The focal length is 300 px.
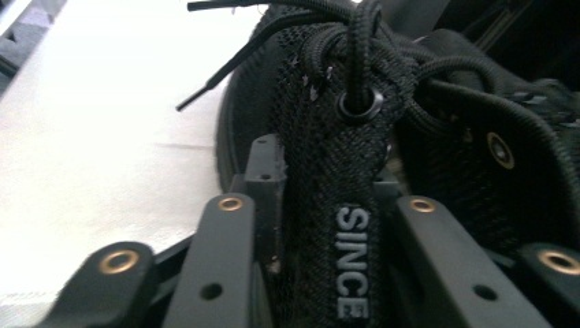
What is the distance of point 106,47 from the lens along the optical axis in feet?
1.528

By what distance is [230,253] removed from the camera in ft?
0.199

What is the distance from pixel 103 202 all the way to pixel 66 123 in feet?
0.411

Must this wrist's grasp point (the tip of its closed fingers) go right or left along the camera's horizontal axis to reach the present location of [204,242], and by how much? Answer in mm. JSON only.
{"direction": "left", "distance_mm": 28}

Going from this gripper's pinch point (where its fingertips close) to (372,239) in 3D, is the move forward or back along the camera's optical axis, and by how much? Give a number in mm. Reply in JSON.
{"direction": "back", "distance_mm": 38}

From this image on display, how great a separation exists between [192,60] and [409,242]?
0.522 metres

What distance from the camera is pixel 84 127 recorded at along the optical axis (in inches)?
14.63

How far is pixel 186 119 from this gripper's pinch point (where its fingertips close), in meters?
0.363

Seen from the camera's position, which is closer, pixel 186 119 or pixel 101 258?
pixel 101 258

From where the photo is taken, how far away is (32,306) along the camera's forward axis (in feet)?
0.837

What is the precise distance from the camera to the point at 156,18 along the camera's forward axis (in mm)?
550

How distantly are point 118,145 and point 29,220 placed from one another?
0.395 ft

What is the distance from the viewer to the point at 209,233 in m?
0.066

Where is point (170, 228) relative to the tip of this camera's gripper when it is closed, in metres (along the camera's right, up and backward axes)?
(-0.144, -0.071, -0.220)

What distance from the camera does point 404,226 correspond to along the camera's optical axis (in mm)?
72

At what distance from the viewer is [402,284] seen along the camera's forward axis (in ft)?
0.223

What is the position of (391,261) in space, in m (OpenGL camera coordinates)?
(0.026, -0.025, -0.074)

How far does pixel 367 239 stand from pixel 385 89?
1.65 inches

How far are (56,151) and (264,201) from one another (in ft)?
1.213

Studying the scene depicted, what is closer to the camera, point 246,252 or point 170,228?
point 246,252

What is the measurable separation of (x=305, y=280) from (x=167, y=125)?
38.9 centimetres

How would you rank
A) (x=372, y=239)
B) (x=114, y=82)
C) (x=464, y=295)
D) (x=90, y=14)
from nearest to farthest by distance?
(x=464, y=295)
(x=372, y=239)
(x=114, y=82)
(x=90, y=14)

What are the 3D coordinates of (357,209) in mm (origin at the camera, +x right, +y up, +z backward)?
(17, -12, -76)

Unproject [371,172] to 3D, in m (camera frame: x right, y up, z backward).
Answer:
(0.022, -0.002, -0.079)

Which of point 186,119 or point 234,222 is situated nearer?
point 234,222

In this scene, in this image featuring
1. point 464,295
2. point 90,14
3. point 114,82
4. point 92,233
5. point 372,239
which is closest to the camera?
point 464,295

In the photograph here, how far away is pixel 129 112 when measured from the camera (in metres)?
0.406
